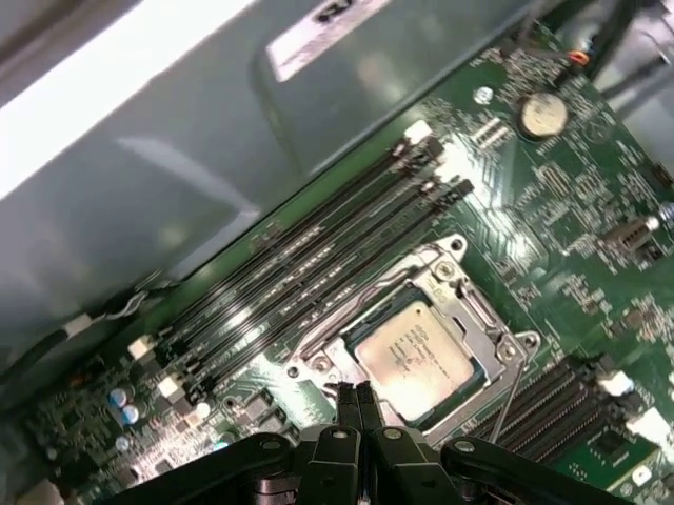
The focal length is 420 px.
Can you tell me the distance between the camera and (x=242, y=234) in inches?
7.64

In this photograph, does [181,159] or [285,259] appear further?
[285,259]

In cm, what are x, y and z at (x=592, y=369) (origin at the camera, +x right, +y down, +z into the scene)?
(11.1, 4.7, 17.9)

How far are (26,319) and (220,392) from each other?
94 millimetres

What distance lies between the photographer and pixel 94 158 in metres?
0.072

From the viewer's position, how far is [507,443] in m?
0.190

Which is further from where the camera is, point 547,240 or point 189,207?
point 547,240

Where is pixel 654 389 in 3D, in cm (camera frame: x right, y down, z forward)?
(15.0, 6.1, 19.4)

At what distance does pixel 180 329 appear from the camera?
19.1cm

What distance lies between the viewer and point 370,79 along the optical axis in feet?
0.427

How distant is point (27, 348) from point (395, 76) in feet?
0.514

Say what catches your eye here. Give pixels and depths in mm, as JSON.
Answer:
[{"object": "green motherboard", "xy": [590, 242], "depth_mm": 194}, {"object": "socket", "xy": [317, 363], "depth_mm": 189}, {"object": "cpu", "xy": [413, 352], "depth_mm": 186}]

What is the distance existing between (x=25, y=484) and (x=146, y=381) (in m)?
0.059

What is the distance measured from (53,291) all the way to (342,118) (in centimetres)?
10.6

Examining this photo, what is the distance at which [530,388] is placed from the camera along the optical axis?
191 mm

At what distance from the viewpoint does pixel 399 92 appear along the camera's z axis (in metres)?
0.170

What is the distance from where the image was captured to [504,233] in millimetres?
194

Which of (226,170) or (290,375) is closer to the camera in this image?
(226,170)
